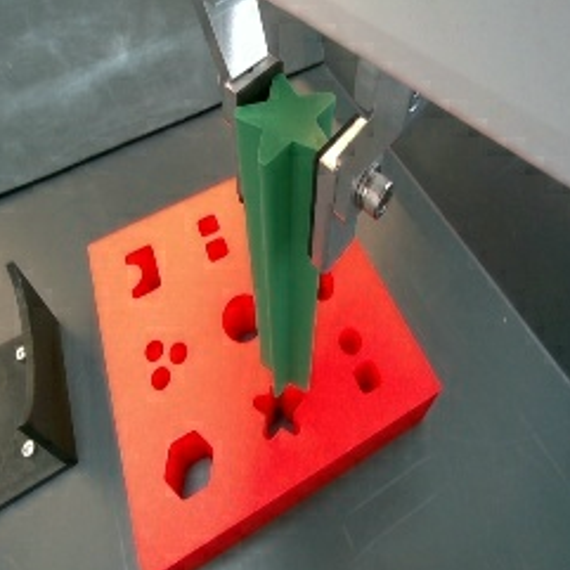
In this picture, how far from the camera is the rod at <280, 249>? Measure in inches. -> 5.8 inches.
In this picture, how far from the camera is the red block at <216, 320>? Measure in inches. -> 12.0 inches.
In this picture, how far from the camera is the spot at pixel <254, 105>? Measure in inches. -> 5.1 inches.
